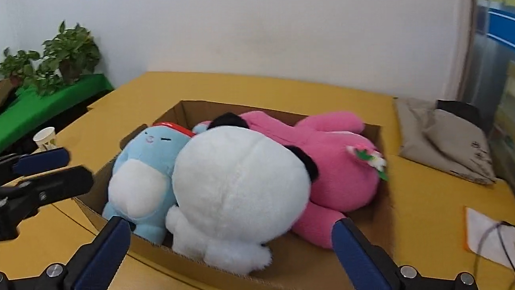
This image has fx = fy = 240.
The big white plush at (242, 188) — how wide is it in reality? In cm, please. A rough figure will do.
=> Approx. 14cm
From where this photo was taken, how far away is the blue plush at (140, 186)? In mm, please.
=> Approx. 312mm
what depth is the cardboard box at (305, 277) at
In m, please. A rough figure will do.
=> Approx. 0.28m
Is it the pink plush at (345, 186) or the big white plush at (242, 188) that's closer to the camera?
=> The big white plush
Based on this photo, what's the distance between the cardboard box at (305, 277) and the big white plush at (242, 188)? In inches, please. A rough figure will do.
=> Approx. 7in
